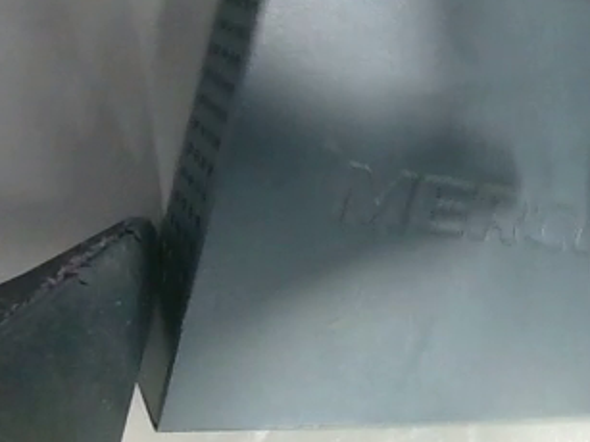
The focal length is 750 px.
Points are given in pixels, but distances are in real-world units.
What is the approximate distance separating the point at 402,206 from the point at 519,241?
0.03 metres

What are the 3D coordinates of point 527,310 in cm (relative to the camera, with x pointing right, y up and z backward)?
(5.3, -2.0, -17.1)

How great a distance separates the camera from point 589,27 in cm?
15.0

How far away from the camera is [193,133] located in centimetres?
14.5

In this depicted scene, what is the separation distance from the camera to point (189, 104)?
15.0cm

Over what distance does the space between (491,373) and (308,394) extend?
4.6cm

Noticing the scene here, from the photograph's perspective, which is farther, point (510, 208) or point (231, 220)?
point (510, 208)

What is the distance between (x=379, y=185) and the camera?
14.2 cm

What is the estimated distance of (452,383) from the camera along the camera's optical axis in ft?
0.56

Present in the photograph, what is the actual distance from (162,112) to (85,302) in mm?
44

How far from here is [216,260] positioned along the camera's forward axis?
13.4cm

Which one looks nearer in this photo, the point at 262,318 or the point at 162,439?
the point at 262,318

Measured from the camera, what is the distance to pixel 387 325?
0.15 metres

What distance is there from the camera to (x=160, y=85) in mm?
146

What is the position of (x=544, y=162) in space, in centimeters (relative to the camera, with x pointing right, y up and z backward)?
(5.4, 1.2, -15.7)

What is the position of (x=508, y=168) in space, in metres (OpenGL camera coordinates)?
(0.045, 0.011, -0.153)

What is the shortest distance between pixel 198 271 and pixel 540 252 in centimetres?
7.8

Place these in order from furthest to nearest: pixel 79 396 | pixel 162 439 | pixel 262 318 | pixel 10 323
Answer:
pixel 162 439 → pixel 262 318 → pixel 79 396 → pixel 10 323

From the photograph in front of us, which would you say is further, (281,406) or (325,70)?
(281,406)

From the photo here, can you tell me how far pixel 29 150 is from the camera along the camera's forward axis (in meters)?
0.14

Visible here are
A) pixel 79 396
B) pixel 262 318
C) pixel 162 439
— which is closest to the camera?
pixel 79 396

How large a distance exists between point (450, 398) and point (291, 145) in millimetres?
75
